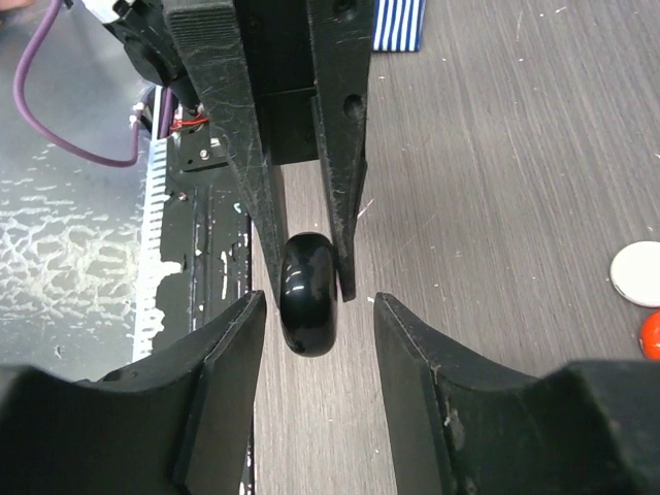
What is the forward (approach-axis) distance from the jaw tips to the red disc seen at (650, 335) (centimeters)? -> 5.5 centimeters
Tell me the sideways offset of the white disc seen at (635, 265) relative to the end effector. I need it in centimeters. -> 23.5 centimeters right
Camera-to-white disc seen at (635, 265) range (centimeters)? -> 30.0 centimeters
